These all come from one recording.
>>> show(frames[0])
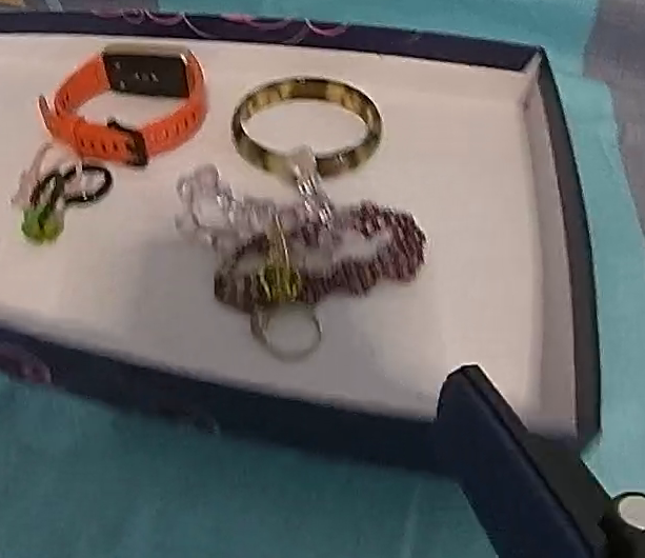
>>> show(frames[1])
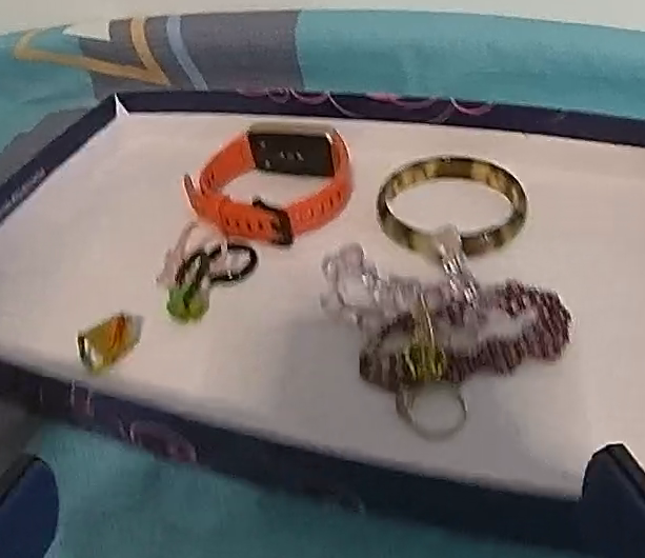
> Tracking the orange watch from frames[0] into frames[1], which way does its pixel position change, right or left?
Right.
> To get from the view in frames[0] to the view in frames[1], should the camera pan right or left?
Left.
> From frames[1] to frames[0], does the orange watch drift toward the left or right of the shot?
Left.
